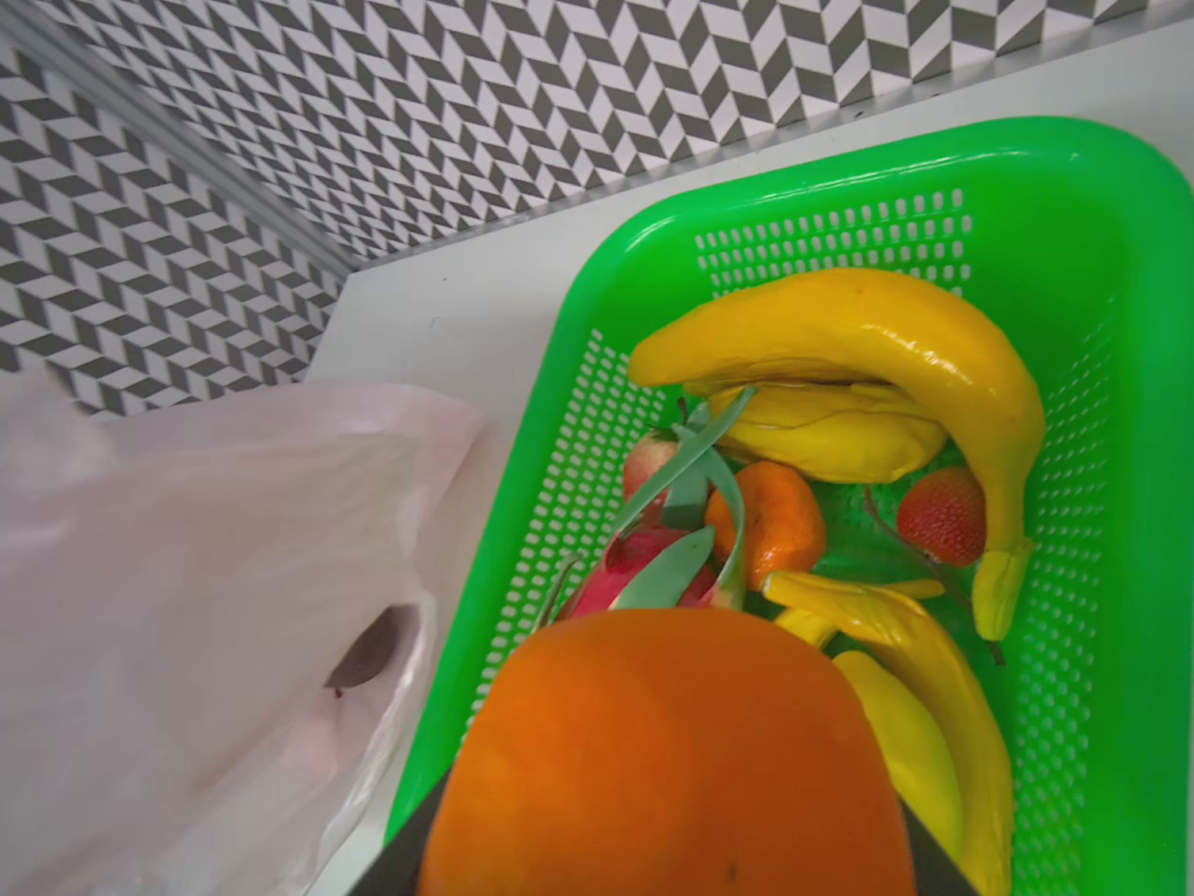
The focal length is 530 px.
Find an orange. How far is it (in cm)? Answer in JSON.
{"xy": [667, 797], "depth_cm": 6.1}
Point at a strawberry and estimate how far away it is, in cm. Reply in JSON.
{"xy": [941, 513], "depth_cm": 22.7}
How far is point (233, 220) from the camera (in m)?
0.669
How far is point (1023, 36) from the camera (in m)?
0.335
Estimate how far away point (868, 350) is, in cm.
20.3
